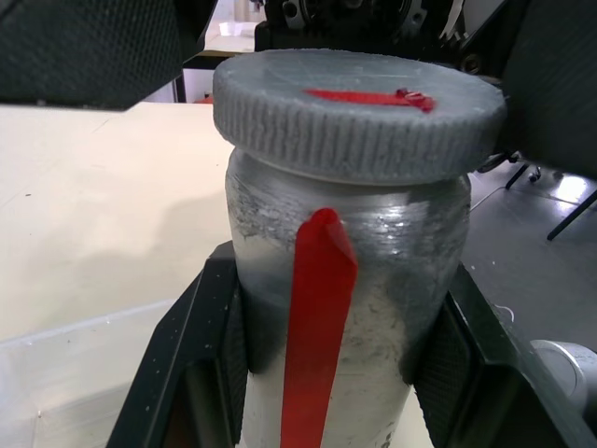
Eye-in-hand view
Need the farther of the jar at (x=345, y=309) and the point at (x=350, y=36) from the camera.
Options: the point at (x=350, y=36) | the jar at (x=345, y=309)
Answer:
the point at (x=350, y=36)
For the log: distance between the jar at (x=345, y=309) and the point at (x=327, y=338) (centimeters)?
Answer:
0.7 cm
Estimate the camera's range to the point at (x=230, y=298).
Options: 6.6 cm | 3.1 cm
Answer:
6.6 cm
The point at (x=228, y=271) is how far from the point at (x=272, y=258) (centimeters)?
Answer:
1.5 cm
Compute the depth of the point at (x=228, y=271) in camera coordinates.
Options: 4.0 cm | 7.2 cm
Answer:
7.2 cm
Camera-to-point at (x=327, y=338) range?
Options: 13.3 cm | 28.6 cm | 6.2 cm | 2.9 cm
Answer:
6.2 cm
